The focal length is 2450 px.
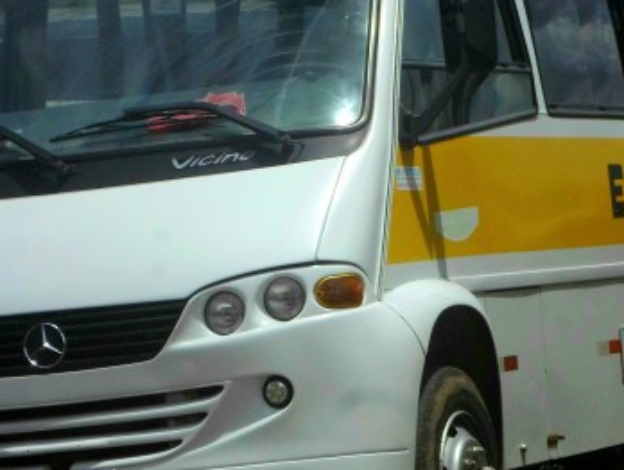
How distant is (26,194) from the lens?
7788 mm

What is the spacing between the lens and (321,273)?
7.26 m

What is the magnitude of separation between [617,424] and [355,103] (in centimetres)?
235

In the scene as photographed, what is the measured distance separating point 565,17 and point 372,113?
6.96ft

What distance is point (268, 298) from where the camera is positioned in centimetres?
725

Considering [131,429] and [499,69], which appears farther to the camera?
[499,69]

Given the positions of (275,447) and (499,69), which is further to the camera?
(499,69)

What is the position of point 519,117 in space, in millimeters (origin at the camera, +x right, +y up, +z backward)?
(740, 420, -8764)

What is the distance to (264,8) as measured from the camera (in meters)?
7.99

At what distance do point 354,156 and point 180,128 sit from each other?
0.60m

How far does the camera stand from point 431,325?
7.58 meters

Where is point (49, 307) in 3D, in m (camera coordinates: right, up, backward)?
(-0.79, -0.22, -7.42)

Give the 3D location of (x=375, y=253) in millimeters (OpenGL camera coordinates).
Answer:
(193, -57, -7429)

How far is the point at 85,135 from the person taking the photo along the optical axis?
7.89m

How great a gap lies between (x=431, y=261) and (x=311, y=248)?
2.37 feet

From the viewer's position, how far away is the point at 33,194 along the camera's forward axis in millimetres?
7776

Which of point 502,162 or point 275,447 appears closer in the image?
point 275,447

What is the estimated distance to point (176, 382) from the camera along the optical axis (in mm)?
7227

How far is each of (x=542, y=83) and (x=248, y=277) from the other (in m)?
2.23

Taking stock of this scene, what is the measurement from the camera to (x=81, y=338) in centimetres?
737

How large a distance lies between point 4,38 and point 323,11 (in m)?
1.19
